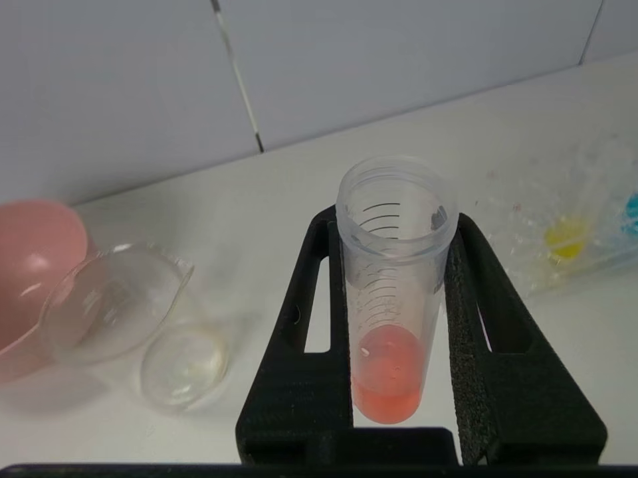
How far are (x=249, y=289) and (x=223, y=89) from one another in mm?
192

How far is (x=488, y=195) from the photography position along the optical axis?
0.407 meters

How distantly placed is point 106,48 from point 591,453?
41.1 centimetres

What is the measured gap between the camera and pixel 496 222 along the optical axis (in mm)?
385

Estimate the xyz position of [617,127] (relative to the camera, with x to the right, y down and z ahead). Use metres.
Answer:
(0.327, -0.123, 0.439)

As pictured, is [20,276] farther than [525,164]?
No

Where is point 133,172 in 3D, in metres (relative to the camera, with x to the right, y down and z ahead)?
(-0.191, -0.069, 0.459)

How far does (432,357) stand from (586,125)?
0.327 m

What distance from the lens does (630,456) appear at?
0.857ft

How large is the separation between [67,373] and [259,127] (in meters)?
0.283

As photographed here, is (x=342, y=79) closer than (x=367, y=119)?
Yes

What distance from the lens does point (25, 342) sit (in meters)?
0.289

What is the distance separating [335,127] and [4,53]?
0.294 m

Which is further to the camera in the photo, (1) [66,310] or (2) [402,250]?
(1) [66,310]

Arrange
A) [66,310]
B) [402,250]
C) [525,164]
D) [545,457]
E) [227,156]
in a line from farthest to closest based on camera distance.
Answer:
[227,156] → [525,164] → [66,310] → [402,250] → [545,457]

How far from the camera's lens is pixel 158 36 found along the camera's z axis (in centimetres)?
36.2

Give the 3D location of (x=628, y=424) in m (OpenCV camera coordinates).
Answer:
(0.209, 0.126, 0.272)

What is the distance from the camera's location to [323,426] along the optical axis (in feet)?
0.224

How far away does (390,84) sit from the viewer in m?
0.459

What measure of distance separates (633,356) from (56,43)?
50.0cm

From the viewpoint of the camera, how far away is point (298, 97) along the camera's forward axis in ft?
1.451

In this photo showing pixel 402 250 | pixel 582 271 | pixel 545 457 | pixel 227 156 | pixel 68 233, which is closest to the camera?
pixel 545 457

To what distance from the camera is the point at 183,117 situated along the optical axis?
1.398 ft
